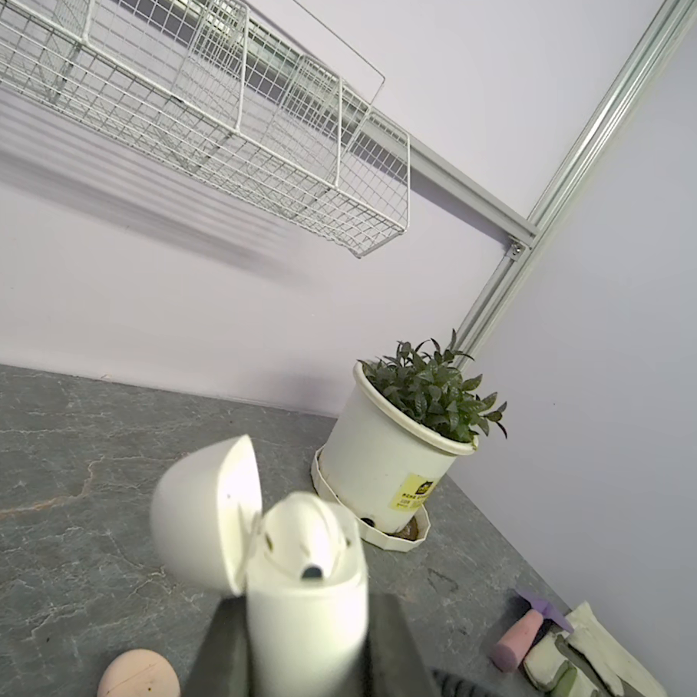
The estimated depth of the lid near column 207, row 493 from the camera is 9cm.
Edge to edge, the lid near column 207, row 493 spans 2cm.
